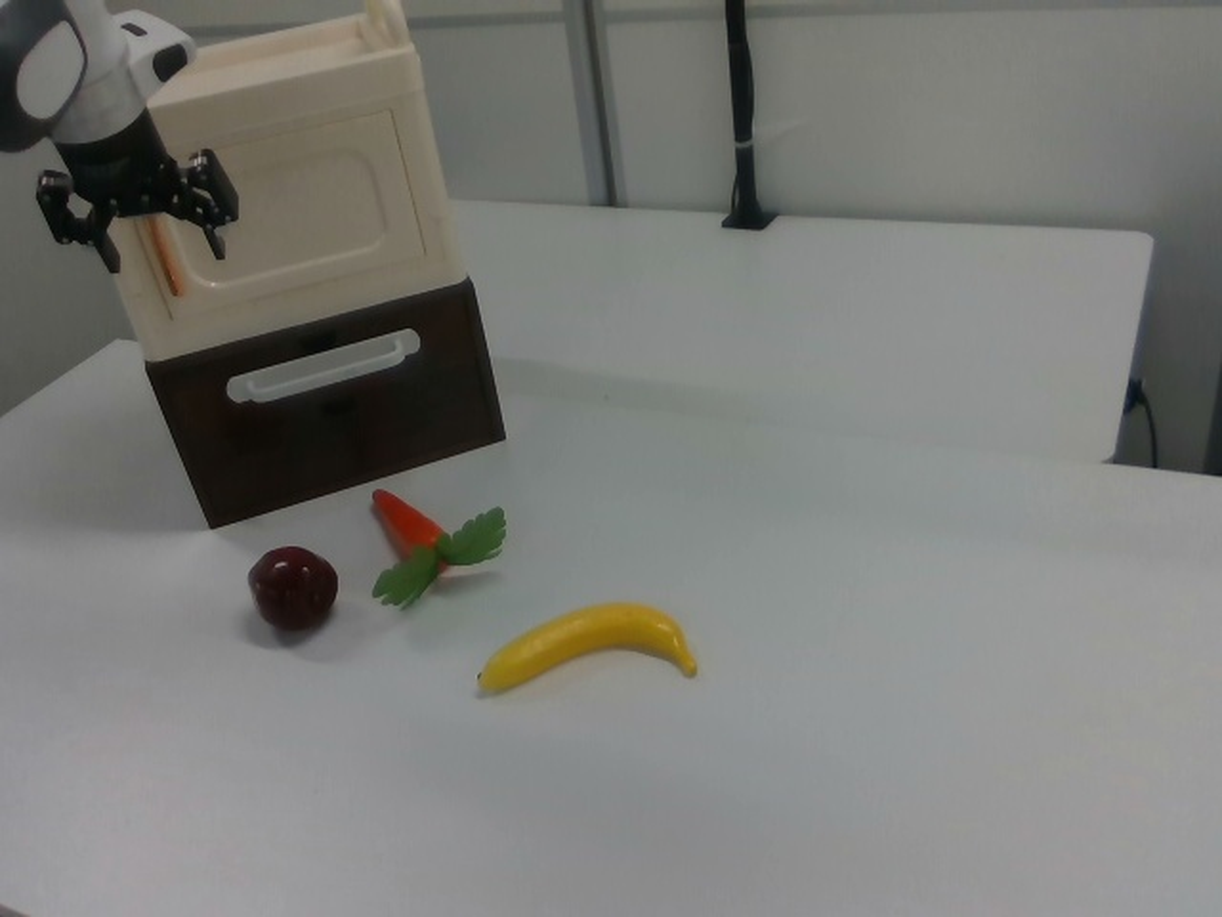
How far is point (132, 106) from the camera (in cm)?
86.6
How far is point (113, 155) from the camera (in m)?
0.884
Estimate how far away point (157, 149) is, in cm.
91.8
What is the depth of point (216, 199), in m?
0.968
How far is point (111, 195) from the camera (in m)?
0.941
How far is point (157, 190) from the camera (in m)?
0.950
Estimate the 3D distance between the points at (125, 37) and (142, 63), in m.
0.028
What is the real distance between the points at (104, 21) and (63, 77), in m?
0.082
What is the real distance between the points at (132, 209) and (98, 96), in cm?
14.0
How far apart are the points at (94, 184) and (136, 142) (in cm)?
5.0
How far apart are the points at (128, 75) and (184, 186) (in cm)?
13.7
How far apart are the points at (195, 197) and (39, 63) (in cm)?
25.0
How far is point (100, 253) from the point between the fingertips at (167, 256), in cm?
5.5
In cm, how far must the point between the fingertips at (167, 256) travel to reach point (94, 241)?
6.3
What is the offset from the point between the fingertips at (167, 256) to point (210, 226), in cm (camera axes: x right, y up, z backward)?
5.2, 2.0, 3.8
